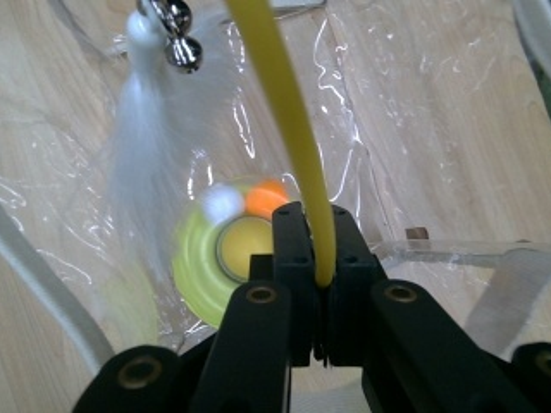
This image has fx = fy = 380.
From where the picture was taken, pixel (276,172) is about 31 centimetres away.
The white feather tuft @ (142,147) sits 30 centimetres from the camera.
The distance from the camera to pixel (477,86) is 35 centimetres.
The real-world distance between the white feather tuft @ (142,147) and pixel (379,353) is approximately 27 centimetres.
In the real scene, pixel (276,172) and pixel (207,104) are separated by 8 centimetres, point to point.
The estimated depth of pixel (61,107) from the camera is 29 centimetres.
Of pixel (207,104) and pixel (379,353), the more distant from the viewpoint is pixel (207,104).
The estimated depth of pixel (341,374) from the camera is 31 centimetres.
